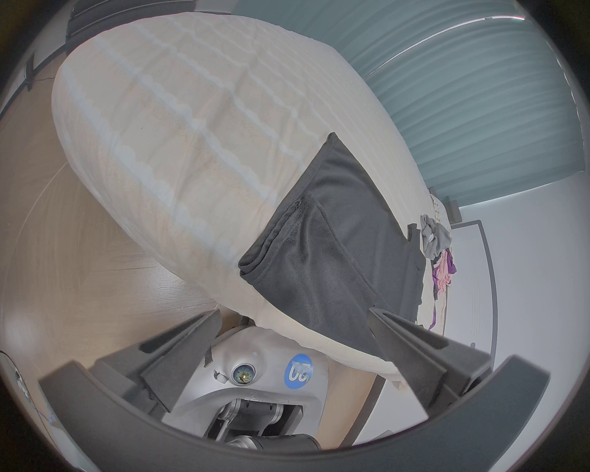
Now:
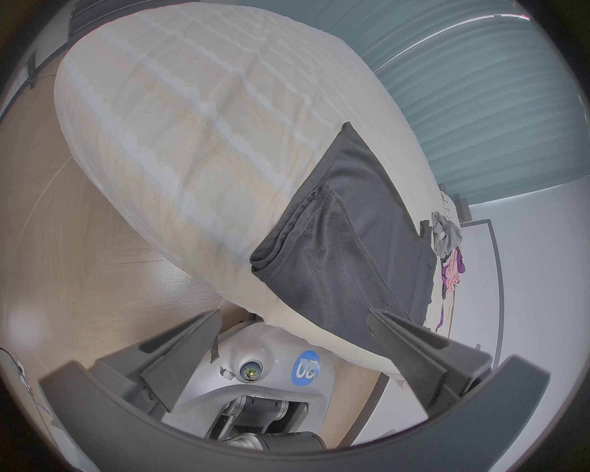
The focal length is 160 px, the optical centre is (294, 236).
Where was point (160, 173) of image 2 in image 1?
[157, 187]
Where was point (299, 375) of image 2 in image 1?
[291, 378]
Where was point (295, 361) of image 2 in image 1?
[287, 365]
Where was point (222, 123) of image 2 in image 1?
[212, 139]
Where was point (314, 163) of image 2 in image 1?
[298, 174]
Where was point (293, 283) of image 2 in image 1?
[279, 286]
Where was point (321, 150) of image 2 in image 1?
[306, 161]
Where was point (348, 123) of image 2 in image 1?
[333, 134]
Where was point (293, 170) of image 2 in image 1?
[278, 181]
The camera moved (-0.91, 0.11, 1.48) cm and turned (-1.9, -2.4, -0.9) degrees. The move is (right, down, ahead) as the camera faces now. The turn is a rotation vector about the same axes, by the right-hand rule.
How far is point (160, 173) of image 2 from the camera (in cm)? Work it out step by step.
In image 1: (157, 187)
Lens distortion: too large to triangulate
Depth by eye: about 10.0 cm
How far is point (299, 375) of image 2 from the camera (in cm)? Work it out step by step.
In image 1: (291, 378)
Lens distortion: too large to triangulate
Depth by eye: about 30.9 cm
